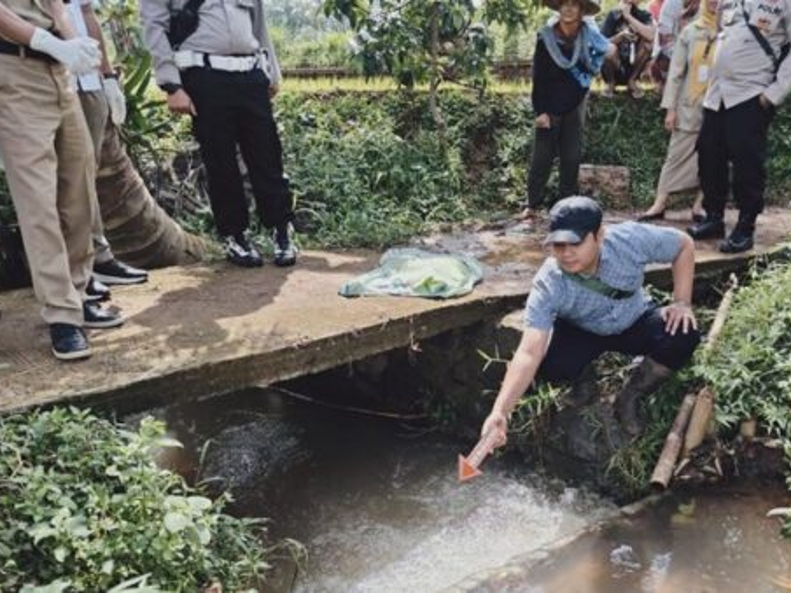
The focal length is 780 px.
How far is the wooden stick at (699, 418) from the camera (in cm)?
380.7
